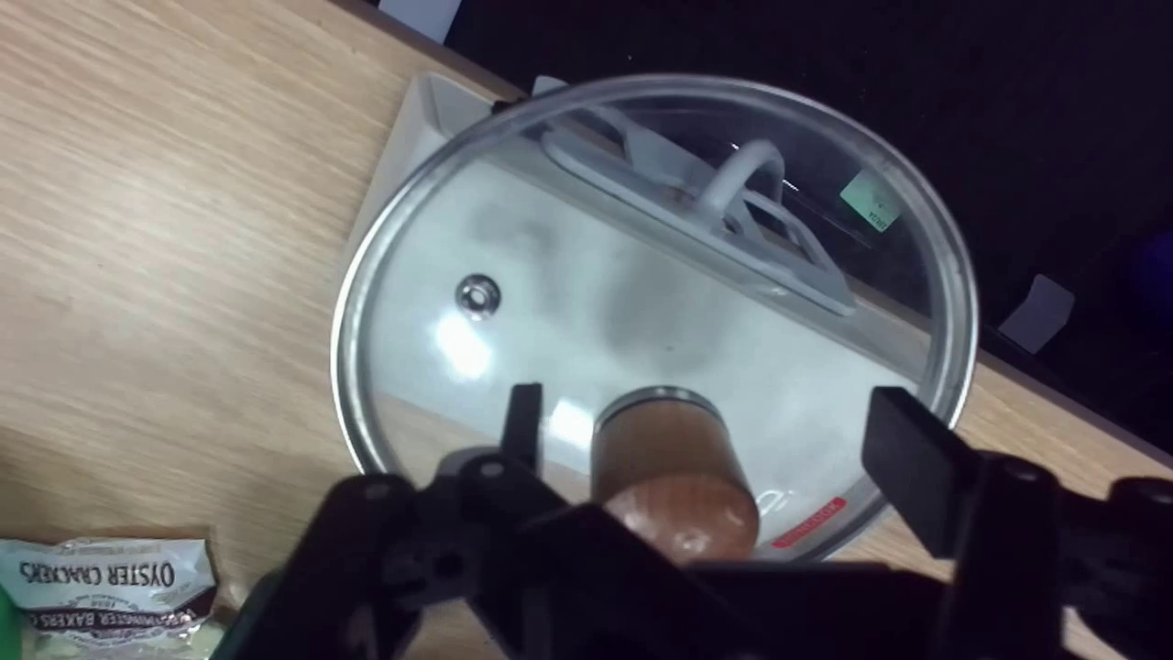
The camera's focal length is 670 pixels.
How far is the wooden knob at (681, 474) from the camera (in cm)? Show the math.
Physical size ≈ 3.3 cm
Endpoints: (592, 481), (739, 470)
Size in pixels = sqrt((739 - 592)^2 + (481 - 470)^2) = 147 px
Depth = focal length * physical size / size in pixels = 670 * 3.3 / 147 = 15.0 cm
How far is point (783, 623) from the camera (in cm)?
8.5
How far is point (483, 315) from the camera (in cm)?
18.8
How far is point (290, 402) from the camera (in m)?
0.272
